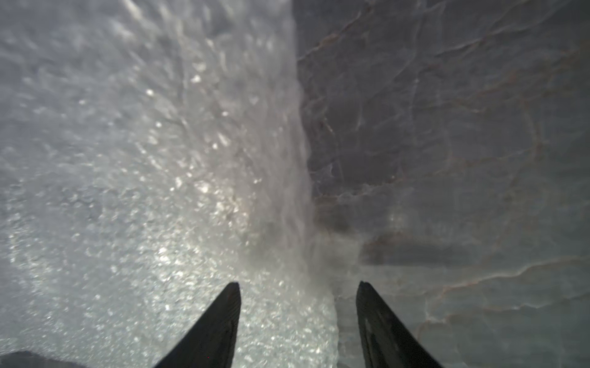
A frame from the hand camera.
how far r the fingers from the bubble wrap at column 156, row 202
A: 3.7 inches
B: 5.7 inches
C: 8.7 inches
A: 3.7 inches
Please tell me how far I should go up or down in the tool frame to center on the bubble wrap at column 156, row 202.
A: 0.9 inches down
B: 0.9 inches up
B: 0.9 inches up
